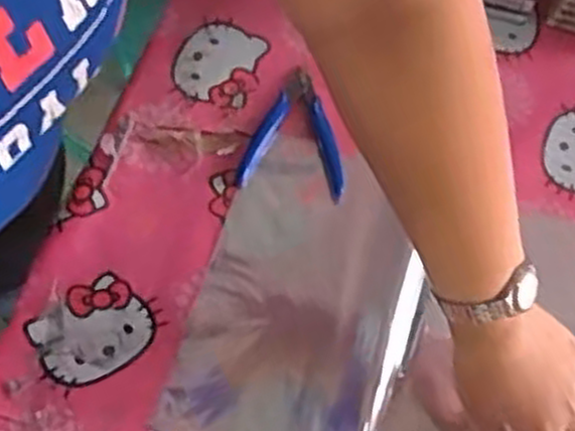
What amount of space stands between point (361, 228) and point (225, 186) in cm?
11.2

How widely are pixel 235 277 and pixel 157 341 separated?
0.244 feet

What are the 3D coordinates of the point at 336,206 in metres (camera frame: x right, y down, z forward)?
(0.039, -0.007, 0.627)

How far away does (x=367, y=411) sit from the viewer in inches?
22.19

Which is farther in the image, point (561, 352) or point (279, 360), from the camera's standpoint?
point (279, 360)

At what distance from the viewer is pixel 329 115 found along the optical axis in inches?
25.95

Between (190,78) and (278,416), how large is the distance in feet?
0.95

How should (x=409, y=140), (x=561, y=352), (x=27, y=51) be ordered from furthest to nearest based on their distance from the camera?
(x=561, y=352) > (x=409, y=140) > (x=27, y=51)

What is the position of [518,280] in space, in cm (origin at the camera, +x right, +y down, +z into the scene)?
(13.6, 3.8, 47.2)

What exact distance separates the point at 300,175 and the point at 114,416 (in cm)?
23.2

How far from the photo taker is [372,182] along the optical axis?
629mm

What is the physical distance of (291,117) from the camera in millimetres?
660

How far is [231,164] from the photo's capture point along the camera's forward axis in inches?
25.21

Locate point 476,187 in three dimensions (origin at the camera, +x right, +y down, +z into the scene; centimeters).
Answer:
(9.9, -1.5, 42.1)

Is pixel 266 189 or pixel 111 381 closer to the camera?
pixel 111 381

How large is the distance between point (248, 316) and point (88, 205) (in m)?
0.15

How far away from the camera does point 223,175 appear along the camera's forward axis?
0.63 m

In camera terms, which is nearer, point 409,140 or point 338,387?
point 409,140

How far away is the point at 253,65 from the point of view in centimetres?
67.9

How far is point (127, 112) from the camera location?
64.9cm

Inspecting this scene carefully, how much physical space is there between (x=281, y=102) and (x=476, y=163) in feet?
0.91

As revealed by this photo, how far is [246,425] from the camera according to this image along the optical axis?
55.4 centimetres

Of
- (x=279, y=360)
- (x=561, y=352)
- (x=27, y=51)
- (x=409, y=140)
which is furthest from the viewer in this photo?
(x=279, y=360)
